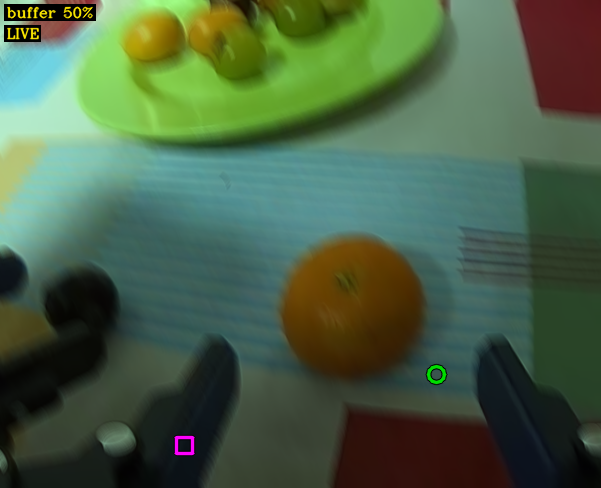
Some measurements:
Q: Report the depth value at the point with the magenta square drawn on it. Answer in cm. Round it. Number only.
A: 8
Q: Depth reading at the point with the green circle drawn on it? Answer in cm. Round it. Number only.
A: 14
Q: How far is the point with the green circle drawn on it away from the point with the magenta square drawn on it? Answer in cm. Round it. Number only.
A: 9
